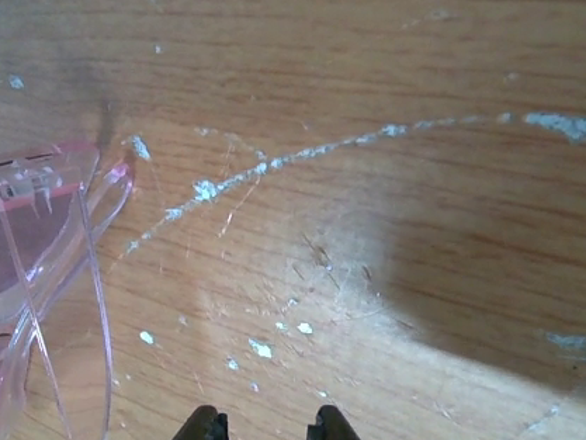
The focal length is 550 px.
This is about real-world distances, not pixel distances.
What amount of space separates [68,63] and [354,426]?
0.366ft

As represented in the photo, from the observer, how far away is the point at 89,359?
0.17m

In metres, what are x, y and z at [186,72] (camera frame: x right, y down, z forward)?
(-0.023, -0.031, 0.117)

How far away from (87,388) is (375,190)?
0.426ft

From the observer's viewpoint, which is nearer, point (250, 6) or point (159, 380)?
point (250, 6)

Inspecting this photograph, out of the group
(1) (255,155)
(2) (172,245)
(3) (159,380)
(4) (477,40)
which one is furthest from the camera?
(3) (159,380)

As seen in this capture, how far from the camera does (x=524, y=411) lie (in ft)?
0.33

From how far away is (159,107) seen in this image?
0.408 feet

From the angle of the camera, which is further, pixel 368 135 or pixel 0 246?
pixel 0 246

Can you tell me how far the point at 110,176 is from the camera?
0.458ft

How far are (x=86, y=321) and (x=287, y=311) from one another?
77 mm

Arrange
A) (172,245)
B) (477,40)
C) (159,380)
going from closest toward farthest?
1. (477,40)
2. (172,245)
3. (159,380)

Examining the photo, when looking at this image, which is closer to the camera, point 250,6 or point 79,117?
point 250,6

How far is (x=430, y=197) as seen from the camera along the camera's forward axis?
98 millimetres

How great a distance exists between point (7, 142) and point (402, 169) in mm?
122

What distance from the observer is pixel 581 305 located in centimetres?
9.0

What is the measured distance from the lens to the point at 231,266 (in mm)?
128

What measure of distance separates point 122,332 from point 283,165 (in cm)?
8.1

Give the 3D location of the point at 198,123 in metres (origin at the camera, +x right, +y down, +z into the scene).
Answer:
(-0.021, -0.021, 0.120)

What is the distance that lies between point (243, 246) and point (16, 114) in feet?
0.27

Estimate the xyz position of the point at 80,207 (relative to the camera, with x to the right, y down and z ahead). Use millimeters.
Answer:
(-55, -3, 139)

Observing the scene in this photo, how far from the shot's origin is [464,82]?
3.52 inches

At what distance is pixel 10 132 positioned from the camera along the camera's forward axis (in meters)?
0.16
